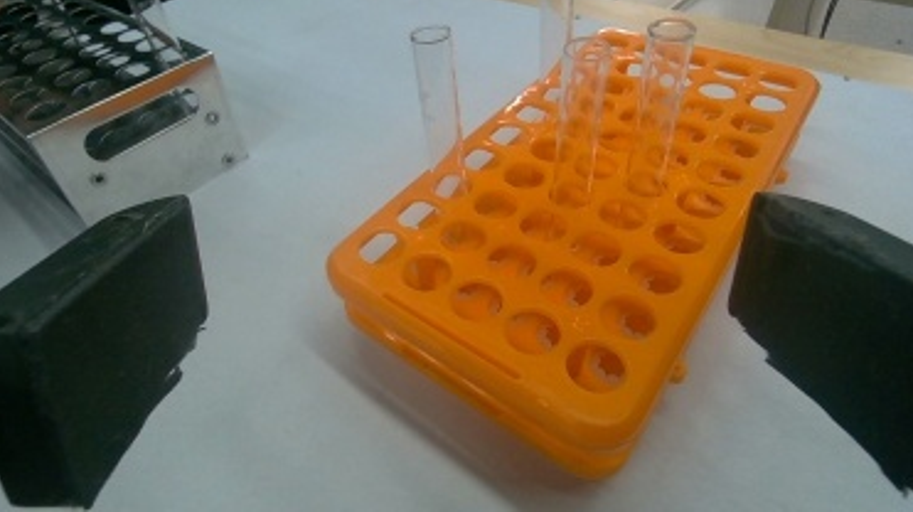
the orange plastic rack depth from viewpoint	7 in
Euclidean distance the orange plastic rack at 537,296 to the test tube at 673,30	4 in
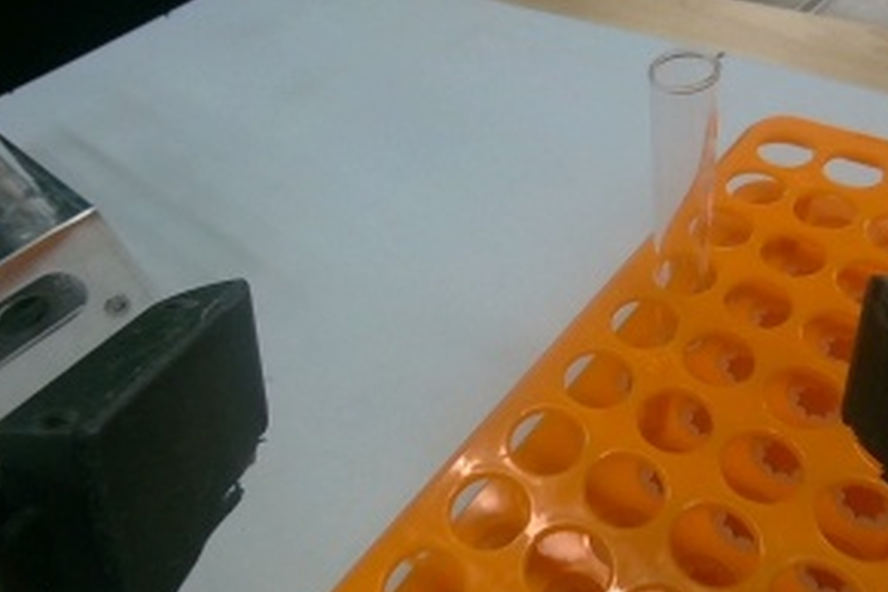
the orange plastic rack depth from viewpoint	6 in
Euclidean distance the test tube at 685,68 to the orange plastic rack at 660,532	4 in
